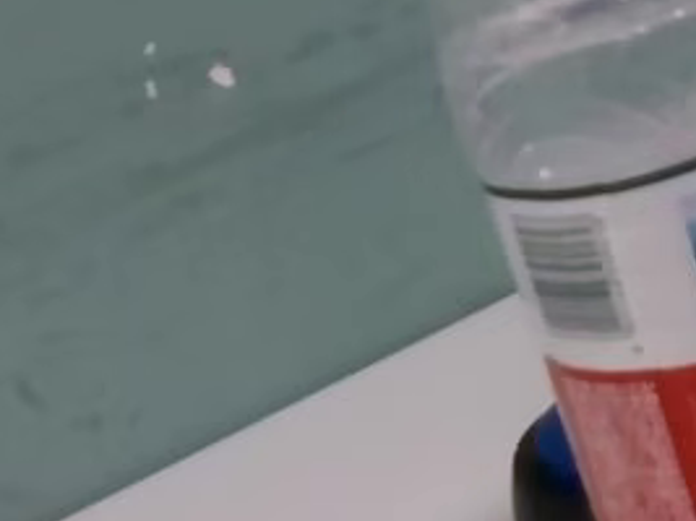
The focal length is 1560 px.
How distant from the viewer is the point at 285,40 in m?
0.567

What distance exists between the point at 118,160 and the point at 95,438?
10.0cm

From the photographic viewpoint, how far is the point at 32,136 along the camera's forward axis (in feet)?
1.750

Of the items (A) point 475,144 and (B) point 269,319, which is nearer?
(A) point 475,144

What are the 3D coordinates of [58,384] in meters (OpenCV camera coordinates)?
(-0.102, 0.044, 0.551)

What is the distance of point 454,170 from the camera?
60.6 cm

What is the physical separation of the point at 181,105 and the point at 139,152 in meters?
0.022

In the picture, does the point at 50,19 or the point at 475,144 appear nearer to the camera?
the point at 475,144

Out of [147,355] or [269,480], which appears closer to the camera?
[269,480]

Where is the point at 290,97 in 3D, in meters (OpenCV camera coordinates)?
(-0.021, -0.060, 0.572)

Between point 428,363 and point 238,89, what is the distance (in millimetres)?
123

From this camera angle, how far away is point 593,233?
28.2 centimetres

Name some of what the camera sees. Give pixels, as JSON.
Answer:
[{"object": "water bottle", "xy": [676, 204]}]

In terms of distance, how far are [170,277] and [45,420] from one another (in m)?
0.067

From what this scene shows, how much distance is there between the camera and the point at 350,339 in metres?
0.597

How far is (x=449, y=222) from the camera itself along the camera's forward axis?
609 millimetres

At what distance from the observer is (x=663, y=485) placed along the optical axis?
29.8 cm

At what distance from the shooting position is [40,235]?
1.772ft
